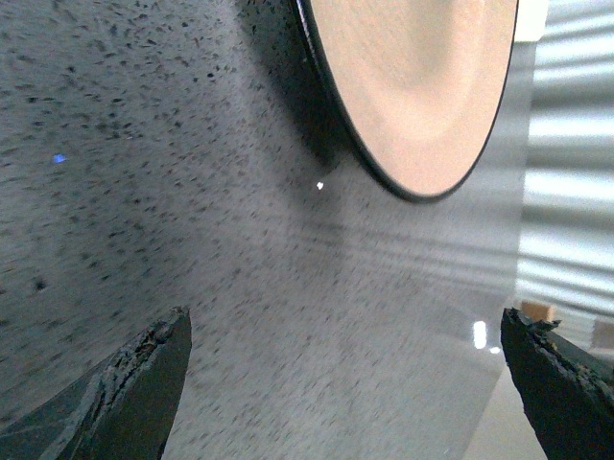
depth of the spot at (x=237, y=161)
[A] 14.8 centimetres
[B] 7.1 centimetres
A
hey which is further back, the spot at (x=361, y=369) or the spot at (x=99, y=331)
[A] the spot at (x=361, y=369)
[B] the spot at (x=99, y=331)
A
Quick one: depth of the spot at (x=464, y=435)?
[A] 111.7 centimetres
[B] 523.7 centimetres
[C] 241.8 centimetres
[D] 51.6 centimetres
D
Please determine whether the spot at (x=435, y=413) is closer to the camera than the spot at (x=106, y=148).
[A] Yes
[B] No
B
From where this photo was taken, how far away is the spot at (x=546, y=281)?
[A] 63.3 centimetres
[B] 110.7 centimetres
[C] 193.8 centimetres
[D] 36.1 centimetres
A
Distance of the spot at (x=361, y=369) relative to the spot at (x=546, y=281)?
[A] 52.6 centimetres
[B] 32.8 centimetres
A
